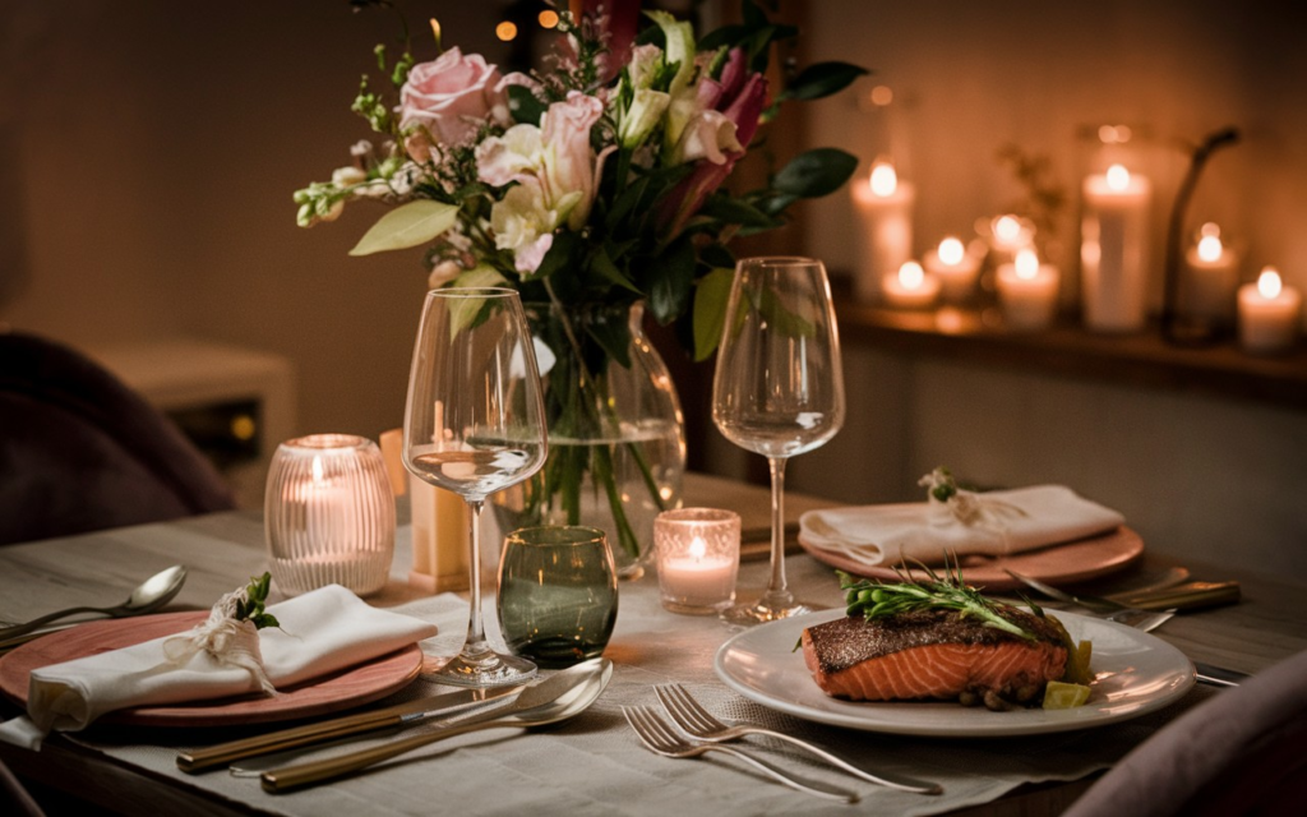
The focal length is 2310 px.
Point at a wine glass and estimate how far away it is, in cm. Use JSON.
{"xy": [475, 433], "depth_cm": 126.0}
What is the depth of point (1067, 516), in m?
1.539
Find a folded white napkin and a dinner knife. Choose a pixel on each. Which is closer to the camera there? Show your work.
Folded white napkin: at (956, 535), depth ~ 148.4 cm
Dinner knife: at (338, 728), depth ~ 117.1 cm
Compare the depths: 117.1 < 148.4
Closer to the camera: dinner knife
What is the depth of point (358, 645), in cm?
125.3
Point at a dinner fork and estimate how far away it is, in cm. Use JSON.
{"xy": [724, 733], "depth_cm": 116.8}
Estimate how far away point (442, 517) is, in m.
1.495
